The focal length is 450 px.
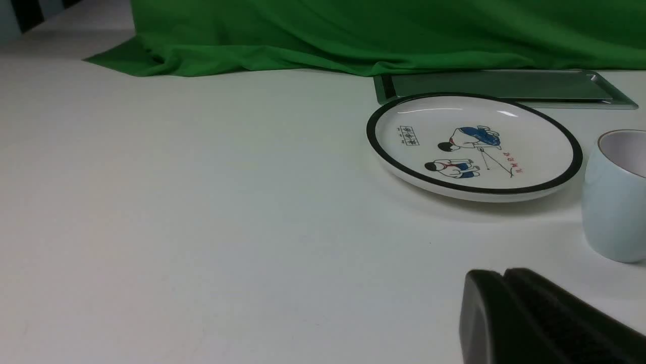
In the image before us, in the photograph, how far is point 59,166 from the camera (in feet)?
1.37

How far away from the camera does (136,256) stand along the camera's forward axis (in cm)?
32.2

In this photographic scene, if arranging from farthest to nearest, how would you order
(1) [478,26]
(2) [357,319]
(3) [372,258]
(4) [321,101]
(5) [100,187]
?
(1) [478,26] > (4) [321,101] > (5) [100,187] > (3) [372,258] > (2) [357,319]

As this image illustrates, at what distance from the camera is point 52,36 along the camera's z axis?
0.72 metres

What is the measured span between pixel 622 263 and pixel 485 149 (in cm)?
15.5

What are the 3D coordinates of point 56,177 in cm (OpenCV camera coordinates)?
(-23.4, -0.9, 40.2)

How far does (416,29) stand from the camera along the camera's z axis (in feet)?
1.93

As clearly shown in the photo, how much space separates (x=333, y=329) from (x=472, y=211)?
0.526 ft

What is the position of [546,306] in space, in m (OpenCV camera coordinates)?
(0.047, 0.025, 0.096)

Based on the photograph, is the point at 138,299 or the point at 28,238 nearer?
the point at 138,299

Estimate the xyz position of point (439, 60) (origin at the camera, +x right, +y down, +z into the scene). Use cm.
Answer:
(14.9, -16.4, 59.2)

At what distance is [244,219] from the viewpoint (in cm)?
35.6

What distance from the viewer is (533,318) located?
9.2 centimetres

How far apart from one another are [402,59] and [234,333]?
43.9 centimetres

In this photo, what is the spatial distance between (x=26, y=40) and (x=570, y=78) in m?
0.79

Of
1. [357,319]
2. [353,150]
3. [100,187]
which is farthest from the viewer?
[353,150]

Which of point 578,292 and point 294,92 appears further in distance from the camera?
point 294,92

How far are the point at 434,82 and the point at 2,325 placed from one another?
0.49m

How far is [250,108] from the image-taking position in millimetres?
514

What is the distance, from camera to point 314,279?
0.30 metres

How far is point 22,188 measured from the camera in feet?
1.27

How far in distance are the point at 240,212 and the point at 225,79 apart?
0.28m
